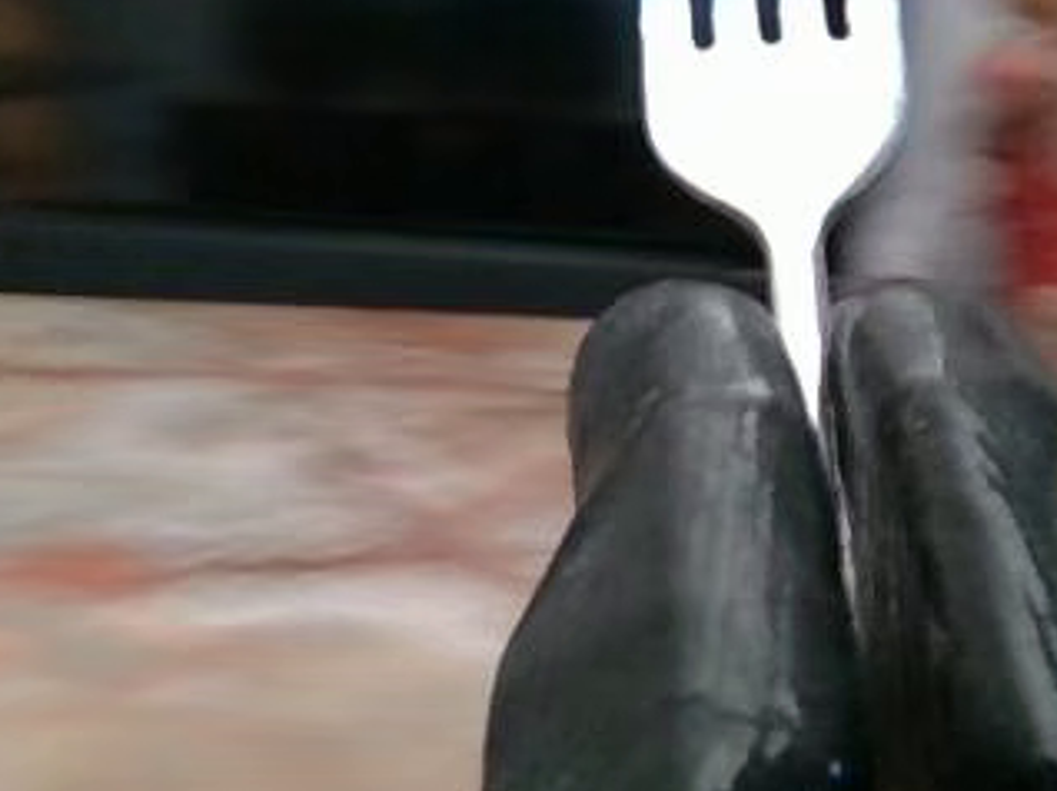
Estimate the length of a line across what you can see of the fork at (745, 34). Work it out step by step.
Real size ≈ 2.3 cm
Edge pixels: (643, 41), (899, 25)
Apparent size = √((899 - 643)² + (41 - 25)²) = 256 px
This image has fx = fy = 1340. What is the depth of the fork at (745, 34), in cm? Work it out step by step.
Distance from the camera = focal length × real size / apparent size = 1340 × 2.3 / 256 = 12.0 cm
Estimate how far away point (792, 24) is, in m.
0.119
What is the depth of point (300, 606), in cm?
43.1
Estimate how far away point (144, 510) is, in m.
0.494
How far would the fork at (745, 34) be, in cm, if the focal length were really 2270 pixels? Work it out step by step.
Distance from the camera = focal length × real size / apparent size = 2270 × 2.3 / 256 = 20.4 cm
